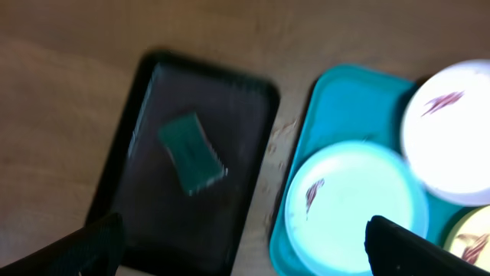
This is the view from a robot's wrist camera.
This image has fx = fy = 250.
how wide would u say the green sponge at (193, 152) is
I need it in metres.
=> 0.057 metres.
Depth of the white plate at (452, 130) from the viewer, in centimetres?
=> 34.1 centimetres.
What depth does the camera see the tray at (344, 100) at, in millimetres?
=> 349 millimetres.
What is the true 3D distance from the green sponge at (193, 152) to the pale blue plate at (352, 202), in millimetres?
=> 228 millimetres.
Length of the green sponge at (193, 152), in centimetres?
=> 10.4 centimetres.
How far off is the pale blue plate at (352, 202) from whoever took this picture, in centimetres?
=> 33.8 centimetres.
